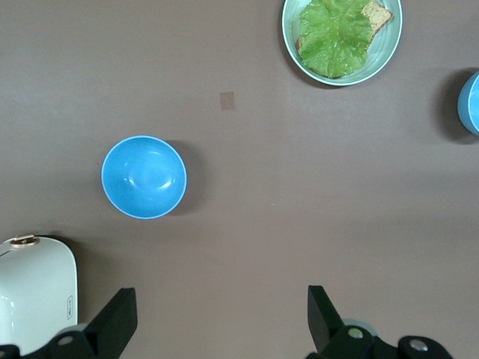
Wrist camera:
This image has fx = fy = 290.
Prompt: Tell me how much farther the gripper must advance to line up with the blue bowl at (144, 171).
Response: 348 millimeters

Prompt: how far the white toaster at (37, 265) from gripper fingers
Response: 412 millimeters

Prompt: how far up or down should you move the gripper, in its own frame, to line up on the blue bowl at (144, 171)?
Response: up 51 millimeters

Prompt: Compared with the jaws, is the blue bowl at (144, 171) on the left or the right?
Response: left

